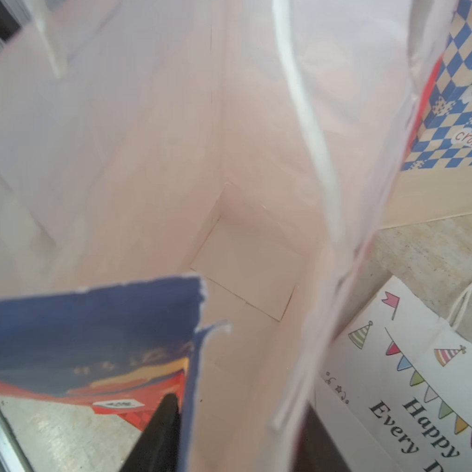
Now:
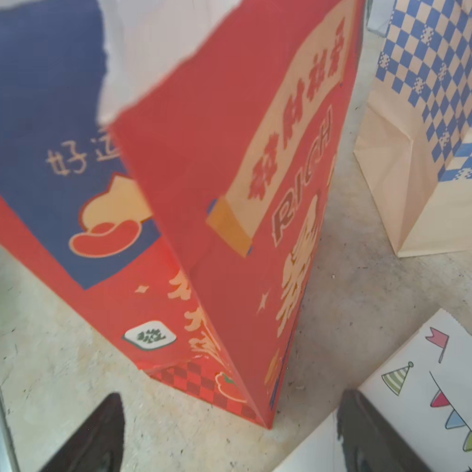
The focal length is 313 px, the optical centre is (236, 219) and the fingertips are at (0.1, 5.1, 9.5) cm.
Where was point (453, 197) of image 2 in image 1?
[407, 183]
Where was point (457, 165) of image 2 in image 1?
[413, 158]
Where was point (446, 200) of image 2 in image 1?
[401, 186]
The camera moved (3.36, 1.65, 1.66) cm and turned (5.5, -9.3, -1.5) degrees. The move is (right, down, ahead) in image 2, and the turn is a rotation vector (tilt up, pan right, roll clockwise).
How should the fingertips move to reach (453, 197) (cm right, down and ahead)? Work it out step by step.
Same point in image 1: (407, 183)
Lens distortion: small
Corrected for the turn = (407, 183) rotated by (-5.5, 9.3, 1.5) degrees = (479, 217)
Parallax in x = 479 − 453 = 26 px
Pixels from centre = 479 − 236 = 243 px
Depth = (focal length × move right − pixels from centre × move ahead) ÷ parallax = (313 × 3.36 − 243 × 1.66) ÷ 26 = (1051.68 − 403.38) ÷ 26 = 648.3 ÷ 26 = 24.9 cm
Right of the camera = (x − centre x) × depth ÷ focal length = (453 − 236) × 24.9 ÷ 313 = 17.3 cm
Down from the camera = (y − centre y) × depth ÷ focal length = (197 − 219) × 24.9 ÷ 313 = -1.8 cm
Offset = (right, down, depth) − fingertips = (17.3, -1.8, 24.9) − (0.1, 5.1, 9.5) = (17.2, -6.9, 15.4) cm
If I closed now, would that point be between the fingertips? no
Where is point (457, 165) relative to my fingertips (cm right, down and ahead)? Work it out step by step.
Same point in image 1: (413, 158)
Lens distortion: small
Corrected for the turn = (413, 158) rotated by (-5.5, 9.3, 1.5) degrees = (486, 189)
Parallax in x = 486 − 457 = 29 px
Pixels from centre = 486 − 236 = 250 px
Depth = (focal length × move right − pixels from centre × move ahead) ÷ parallax = (313 × 3.36 − 250 × 1.66) ÷ 29 = (1051.68 − 415) ÷ 29 = 636.68 ÷ 29 = 22.0 cm
Right of the camera ≈ 15.7 cm
Down from the camera ≈ -3.5 cm
Offset = (right, down, depth) − fingertips = (15.7, -3.5, 22.0) − (0.1, 5.1, 9.5) = (15.6, -8.6, 12.5) cm
If I closed now, would that point be between the fingertips? no
